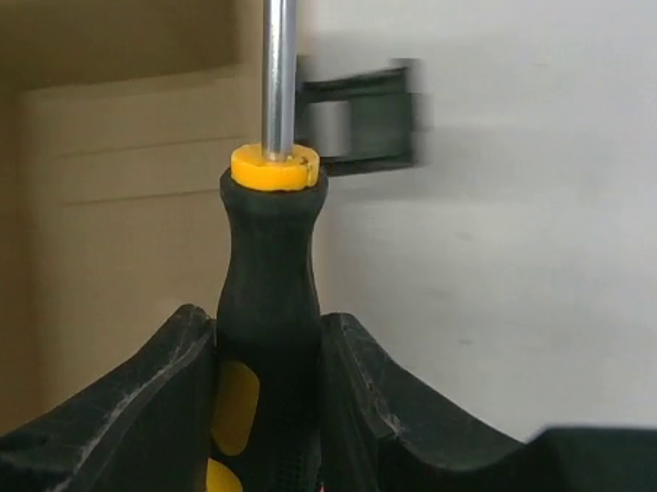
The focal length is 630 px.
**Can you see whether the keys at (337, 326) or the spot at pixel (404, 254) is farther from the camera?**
The camera can't see the keys from here.

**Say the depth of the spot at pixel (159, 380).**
Maybe 90 millimetres.

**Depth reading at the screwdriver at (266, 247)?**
About 116 millimetres.

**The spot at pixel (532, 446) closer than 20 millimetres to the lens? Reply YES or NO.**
NO

